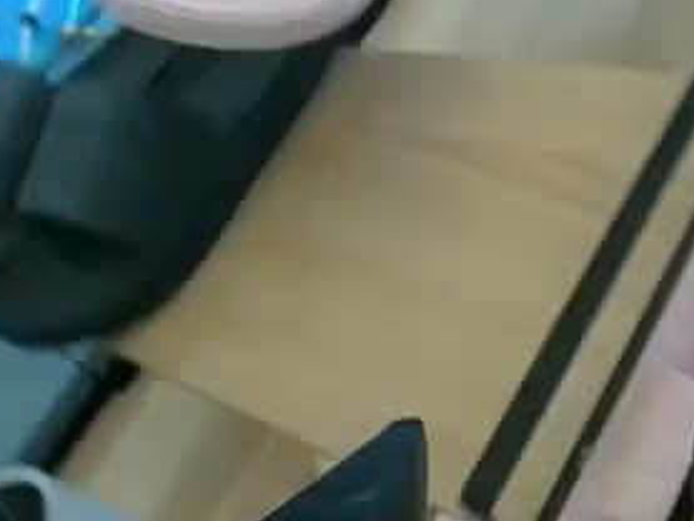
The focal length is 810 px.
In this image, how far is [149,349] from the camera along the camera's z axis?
37.0 cm

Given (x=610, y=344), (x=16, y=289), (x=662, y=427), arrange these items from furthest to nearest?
(x=16, y=289), (x=662, y=427), (x=610, y=344)

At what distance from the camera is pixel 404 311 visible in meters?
0.315

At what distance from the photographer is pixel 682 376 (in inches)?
13.18

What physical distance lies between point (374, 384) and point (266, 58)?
18.2 centimetres

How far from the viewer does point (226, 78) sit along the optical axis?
38.7 centimetres

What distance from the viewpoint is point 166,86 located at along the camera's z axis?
388 mm

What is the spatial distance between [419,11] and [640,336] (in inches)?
20.31

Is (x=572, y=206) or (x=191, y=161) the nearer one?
(x=572, y=206)

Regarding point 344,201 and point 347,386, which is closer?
point 347,386

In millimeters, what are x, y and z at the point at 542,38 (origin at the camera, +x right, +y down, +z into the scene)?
(149, -168, 613)

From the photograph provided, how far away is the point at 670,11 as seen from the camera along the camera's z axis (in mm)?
568

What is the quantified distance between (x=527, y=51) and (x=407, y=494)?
57.5 cm

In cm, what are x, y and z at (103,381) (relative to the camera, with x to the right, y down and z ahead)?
(-16.4, 8.4, 58.1)

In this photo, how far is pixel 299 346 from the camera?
331mm

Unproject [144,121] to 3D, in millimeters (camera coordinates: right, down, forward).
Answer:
(-86, -60, 375)

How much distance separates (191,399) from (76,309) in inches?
7.22

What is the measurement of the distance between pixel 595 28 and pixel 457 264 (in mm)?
356

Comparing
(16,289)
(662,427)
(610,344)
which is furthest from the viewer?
(16,289)

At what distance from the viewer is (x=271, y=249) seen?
1.227 feet

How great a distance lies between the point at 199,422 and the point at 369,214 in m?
0.232

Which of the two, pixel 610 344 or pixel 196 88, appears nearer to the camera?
pixel 610 344

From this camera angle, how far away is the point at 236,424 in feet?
1.673
